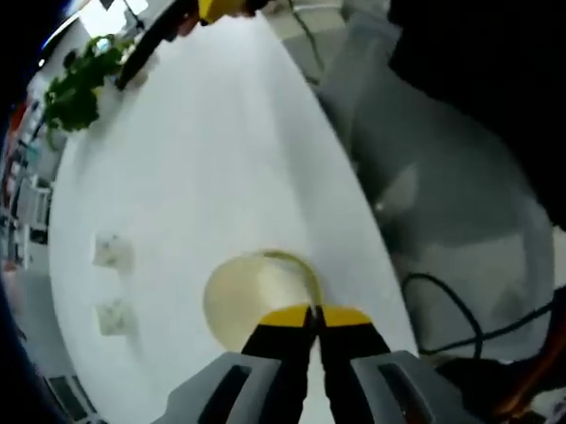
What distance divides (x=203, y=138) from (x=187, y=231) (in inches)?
5.99

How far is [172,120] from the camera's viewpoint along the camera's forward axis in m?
0.344

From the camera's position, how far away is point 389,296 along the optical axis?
20.7 centimetres

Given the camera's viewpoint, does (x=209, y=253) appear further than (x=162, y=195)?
No

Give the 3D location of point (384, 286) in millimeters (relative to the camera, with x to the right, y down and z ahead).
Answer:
(119, 89, 211)

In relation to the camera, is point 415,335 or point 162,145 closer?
point 415,335

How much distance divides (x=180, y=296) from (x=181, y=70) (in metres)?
0.526

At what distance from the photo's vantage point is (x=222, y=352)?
224 mm

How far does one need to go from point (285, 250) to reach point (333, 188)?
0.097m

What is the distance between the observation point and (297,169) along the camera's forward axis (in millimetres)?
265

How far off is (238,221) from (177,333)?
7.84 inches

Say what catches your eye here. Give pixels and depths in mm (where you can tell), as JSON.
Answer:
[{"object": "white table", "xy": [200, 163], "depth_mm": 298}, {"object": "top paper cup", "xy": [254, 293]}]

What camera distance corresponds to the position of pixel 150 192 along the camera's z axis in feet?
1.010

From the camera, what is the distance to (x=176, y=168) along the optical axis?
0.307 meters

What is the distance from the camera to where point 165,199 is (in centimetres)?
29.6

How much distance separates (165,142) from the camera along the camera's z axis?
0.330 m

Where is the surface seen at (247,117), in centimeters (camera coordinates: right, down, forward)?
(-6.0, -15.1, 30.4)

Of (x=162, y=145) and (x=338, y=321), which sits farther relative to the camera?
(x=162, y=145)
